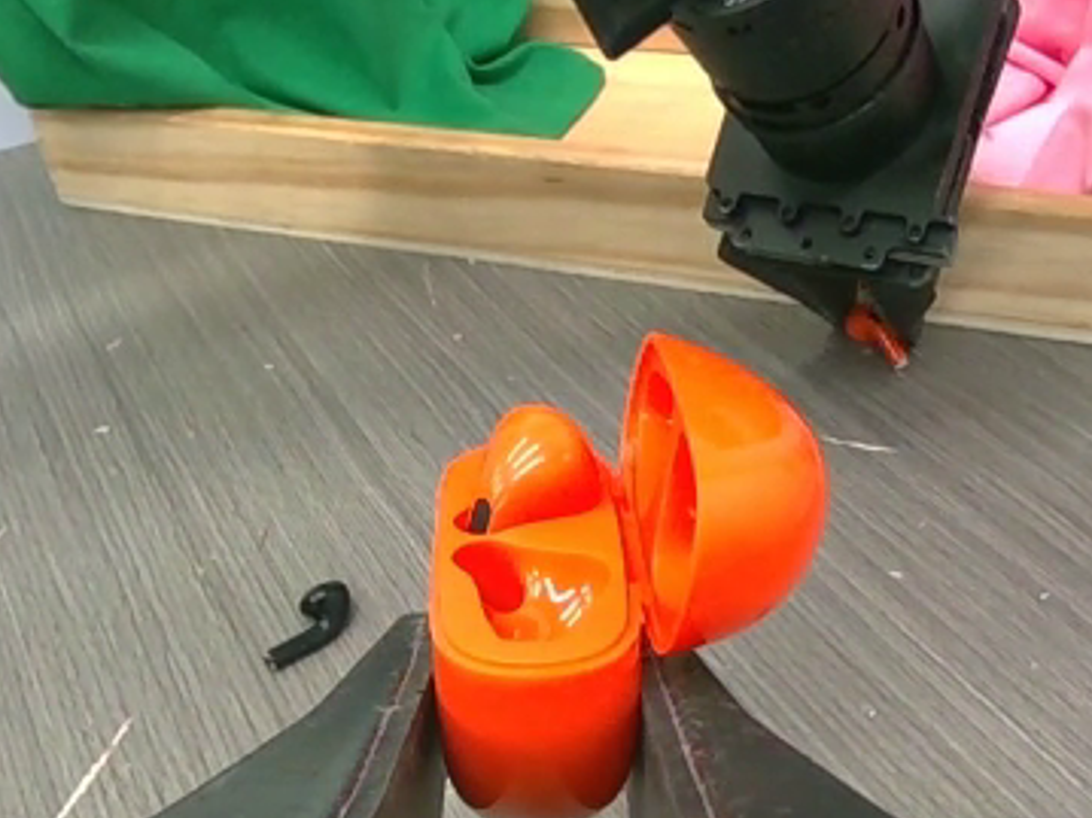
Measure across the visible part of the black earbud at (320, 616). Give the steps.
Real size ≈ 3.3 cm
Edge pixels: (269, 668), (349, 588)
Size in pixels = √((349 - 269)² + (668 - 588)²) = 113 px
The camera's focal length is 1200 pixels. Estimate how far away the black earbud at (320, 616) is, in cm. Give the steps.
Depth = focal length · real size / size in pixels = 1200 · 3.3 / 113 = 35.0 cm
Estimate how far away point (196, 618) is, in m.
0.359
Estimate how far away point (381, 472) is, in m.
0.405
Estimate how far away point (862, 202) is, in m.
0.351
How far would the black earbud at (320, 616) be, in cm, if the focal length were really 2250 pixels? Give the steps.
Depth = focal length · real size / size in pixels = 2250 · 3.3 / 113 = 65.7 cm
